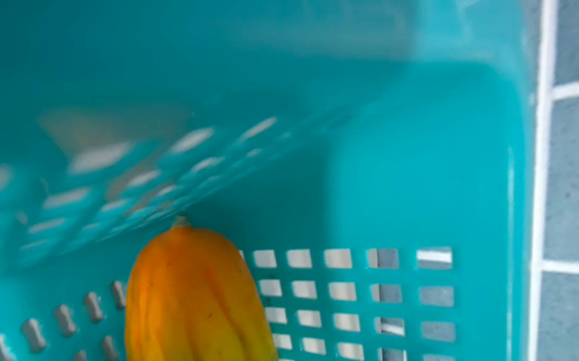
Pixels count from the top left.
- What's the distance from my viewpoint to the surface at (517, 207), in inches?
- The range from the camera to the surface at (517, 207) is 3.4 inches.
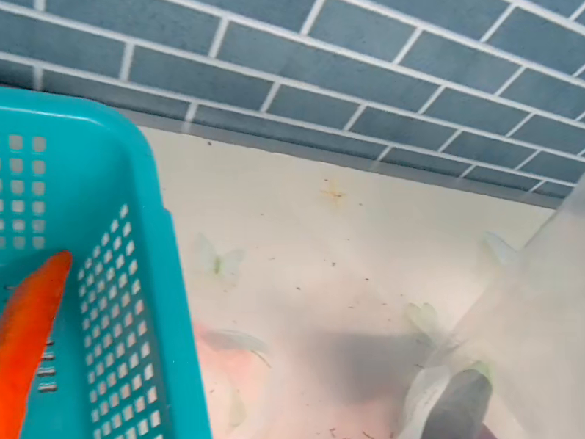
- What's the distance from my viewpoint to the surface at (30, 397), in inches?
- The range from the camera to the surface at (30, 397) is 10.8 inches.
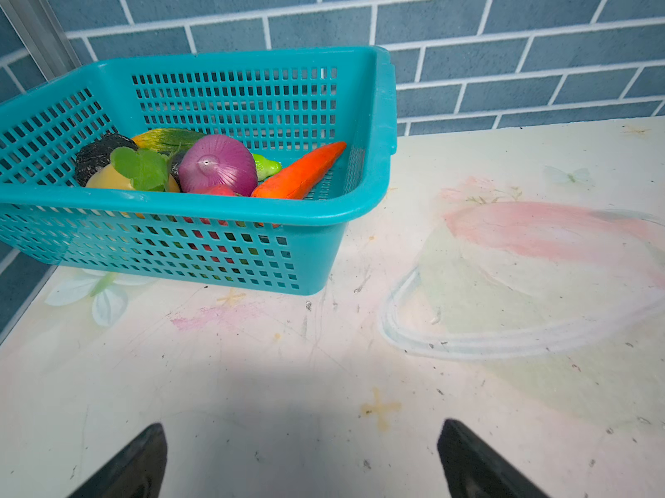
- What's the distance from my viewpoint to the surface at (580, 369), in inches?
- The range from the camera to the surface at (580, 369) is 7.4 inches.
